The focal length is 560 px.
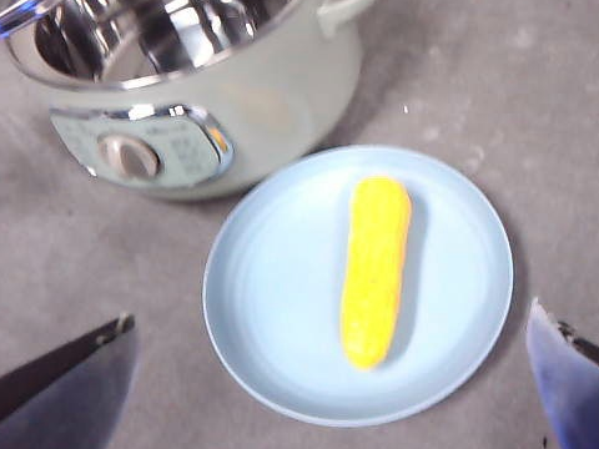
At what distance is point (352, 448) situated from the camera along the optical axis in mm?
324

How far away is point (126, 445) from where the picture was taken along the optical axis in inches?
14.13

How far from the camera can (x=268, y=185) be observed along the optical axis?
0.41 m

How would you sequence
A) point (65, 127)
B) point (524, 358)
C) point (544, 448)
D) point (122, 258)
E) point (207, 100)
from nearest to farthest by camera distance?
point (544, 448)
point (524, 358)
point (207, 100)
point (65, 127)
point (122, 258)

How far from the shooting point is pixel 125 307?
41.6 cm

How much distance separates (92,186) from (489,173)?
0.33m

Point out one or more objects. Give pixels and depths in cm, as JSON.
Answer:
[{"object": "plate", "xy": [283, 297], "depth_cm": 38.2}, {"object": "corn", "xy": [374, 268], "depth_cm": 34.4}]

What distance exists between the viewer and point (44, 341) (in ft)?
1.37

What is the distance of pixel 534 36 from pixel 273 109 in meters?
0.25

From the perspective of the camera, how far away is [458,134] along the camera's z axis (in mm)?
430

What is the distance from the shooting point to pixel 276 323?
0.37 m

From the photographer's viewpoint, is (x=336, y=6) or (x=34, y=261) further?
(x=34, y=261)

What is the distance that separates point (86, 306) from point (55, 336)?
0.03m

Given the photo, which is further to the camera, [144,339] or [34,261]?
[34,261]

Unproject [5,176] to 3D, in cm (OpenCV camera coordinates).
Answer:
(-26.1, -4.3, 52.4)

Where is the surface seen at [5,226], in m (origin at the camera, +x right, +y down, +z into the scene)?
(-0.244, 0.001, 0.489)

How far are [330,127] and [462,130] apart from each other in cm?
10.3

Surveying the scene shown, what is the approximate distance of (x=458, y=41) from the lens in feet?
1.59
